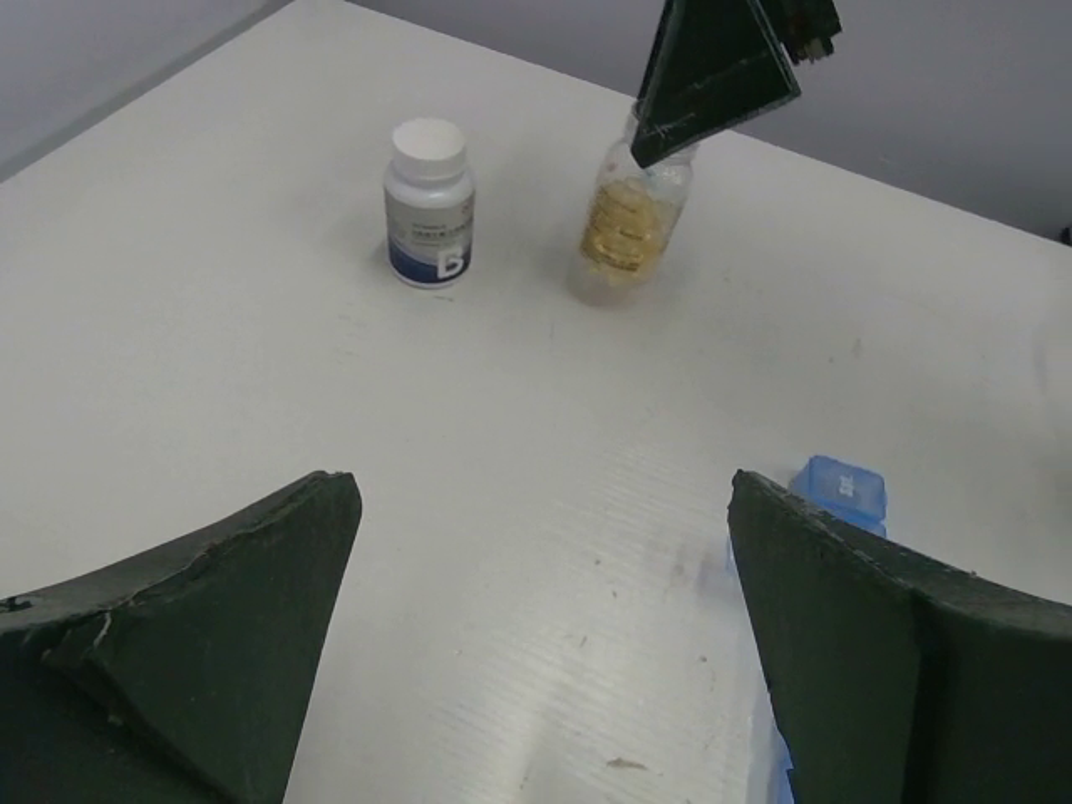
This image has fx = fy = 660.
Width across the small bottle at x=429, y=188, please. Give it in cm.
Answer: About 4.7 cm.
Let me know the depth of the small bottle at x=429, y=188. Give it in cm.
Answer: About 34.5 cm.
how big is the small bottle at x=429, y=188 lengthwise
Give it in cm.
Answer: About 9.3 cm.
